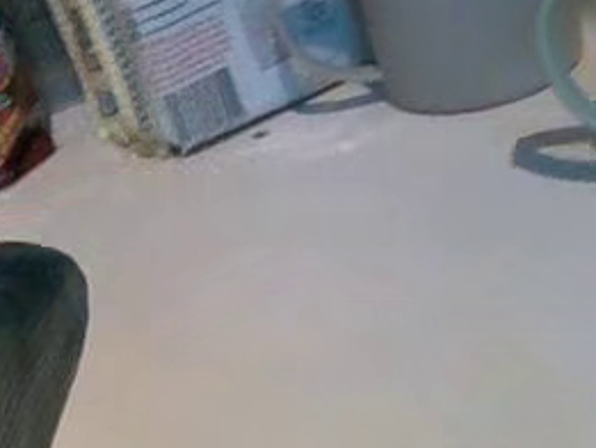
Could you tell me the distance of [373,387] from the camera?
21.8 centimetres

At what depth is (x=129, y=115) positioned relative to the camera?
15.03 inches

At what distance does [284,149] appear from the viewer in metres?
0.37

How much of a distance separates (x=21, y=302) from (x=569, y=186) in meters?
0.22

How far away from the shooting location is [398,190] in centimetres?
30.5

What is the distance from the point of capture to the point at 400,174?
31.5cm

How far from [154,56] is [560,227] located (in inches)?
7.00

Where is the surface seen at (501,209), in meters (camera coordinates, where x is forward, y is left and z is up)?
(0.275, -0.060, 0.004)

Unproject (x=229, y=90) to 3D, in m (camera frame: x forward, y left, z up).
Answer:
(0.379, 0.028, 0.055)

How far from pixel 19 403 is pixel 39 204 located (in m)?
0.32

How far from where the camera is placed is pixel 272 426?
21.6cm

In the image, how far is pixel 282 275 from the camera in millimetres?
278

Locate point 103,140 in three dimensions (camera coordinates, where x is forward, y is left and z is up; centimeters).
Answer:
(43.6, 9.2, 3.9)

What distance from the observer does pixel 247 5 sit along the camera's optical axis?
14.50 inches

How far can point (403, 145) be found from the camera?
0.34 metres
